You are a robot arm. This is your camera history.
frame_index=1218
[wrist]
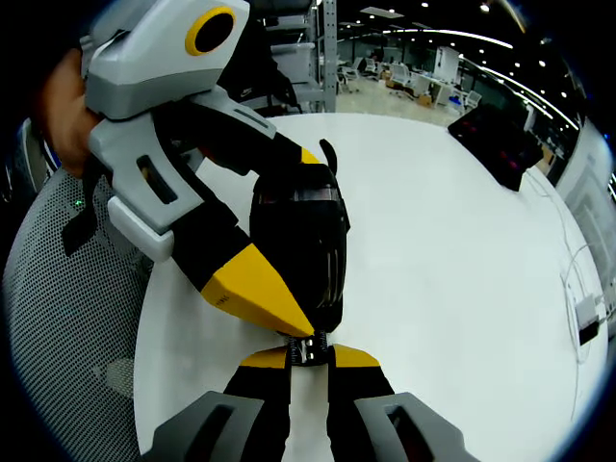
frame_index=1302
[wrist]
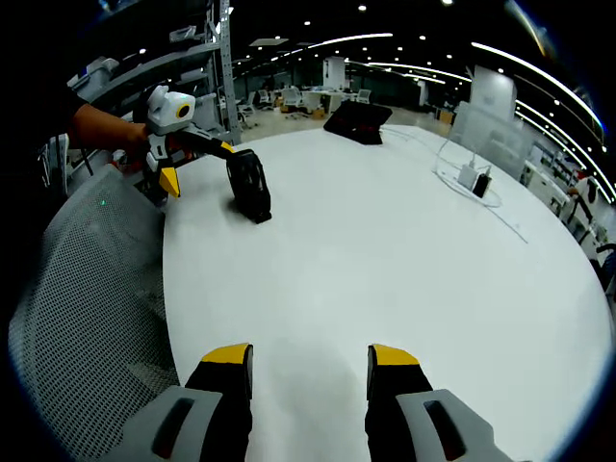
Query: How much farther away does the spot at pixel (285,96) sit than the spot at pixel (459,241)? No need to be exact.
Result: 328 cm.
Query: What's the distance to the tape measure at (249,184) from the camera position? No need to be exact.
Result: I'd estimate 27 cm.
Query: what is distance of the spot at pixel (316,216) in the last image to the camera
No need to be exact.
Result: The spot at pixel (316,216) in the last image sits about 26 cm away.
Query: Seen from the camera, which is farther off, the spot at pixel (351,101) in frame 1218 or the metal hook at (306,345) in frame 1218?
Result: My answer is the spot at pixel (351,101) in frame 1218.
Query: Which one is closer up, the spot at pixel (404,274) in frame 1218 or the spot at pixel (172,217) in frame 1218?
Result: The closer one is the spot at pixel (172,217) in frame 1218.
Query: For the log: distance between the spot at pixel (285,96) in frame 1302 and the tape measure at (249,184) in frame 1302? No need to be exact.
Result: Estimated: 448 cm.
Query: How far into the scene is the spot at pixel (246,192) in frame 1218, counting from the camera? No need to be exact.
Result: That's 24 cm.
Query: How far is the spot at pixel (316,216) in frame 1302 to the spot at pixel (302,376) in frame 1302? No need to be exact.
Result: About 19 cm, straight-line.
